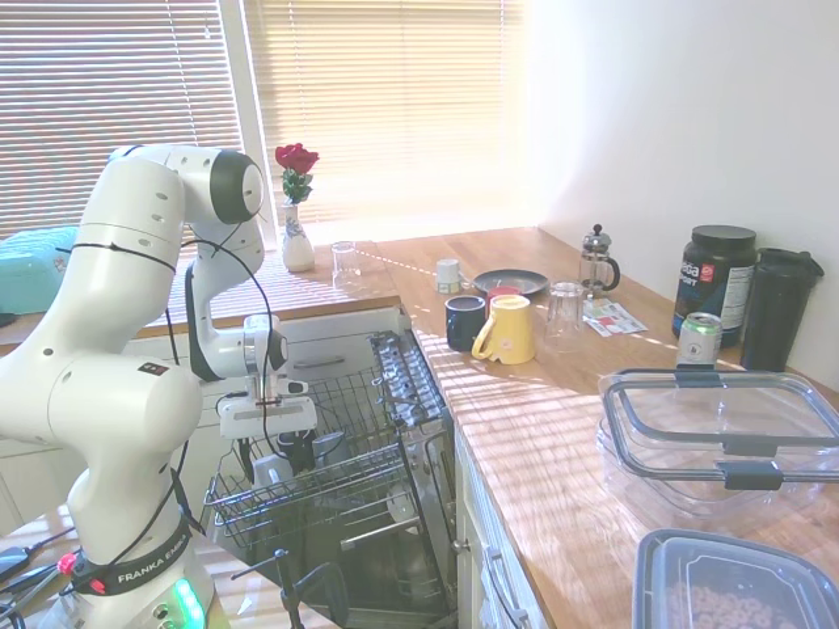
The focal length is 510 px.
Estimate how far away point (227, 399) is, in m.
1.091
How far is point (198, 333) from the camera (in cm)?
95.4
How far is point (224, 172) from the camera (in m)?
0.687
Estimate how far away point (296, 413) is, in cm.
111.1
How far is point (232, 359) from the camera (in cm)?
98.6
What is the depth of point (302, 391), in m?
1.105
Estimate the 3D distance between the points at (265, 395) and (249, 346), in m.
0.135
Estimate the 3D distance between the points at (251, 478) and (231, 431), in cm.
10.8
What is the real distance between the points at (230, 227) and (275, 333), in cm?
27.1
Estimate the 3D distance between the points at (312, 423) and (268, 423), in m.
0.093
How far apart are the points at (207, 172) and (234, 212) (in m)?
0.061
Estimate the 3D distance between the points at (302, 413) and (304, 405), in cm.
1.8
